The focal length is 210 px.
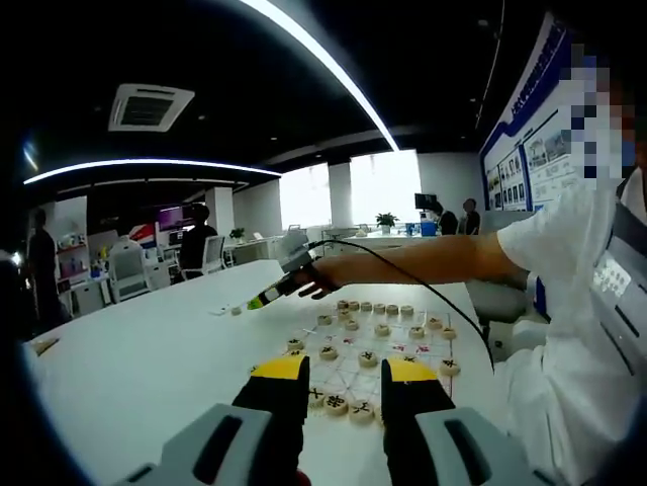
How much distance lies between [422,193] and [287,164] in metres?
3.529

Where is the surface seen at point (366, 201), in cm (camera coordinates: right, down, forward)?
(64.6, -138.7, 484.4)

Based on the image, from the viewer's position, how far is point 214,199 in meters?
5.492

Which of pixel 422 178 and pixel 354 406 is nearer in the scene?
pixel 354 406

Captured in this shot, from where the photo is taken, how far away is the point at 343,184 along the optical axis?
16.470ft

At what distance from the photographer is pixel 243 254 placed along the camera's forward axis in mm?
4234

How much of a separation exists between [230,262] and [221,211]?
2.634 meters

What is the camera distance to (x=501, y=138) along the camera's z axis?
212.0cm

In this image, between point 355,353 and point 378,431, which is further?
point 355,353

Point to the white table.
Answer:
[152, 365]

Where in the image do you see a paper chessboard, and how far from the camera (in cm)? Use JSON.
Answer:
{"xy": [392, 346], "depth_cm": 31.4}

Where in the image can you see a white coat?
(596,334)

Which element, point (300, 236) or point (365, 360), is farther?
point (300, 236)

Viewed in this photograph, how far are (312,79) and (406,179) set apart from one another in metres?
3.072

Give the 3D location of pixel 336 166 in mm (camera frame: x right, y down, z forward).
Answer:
(-64, -2383, 5023)

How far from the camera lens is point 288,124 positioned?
3.132 metres

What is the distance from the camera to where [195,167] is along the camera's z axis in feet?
13.225

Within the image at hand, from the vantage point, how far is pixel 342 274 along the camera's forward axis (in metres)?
0.424

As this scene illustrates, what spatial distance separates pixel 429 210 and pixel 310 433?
4.596 metres

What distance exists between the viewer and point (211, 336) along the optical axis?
0.366 metres
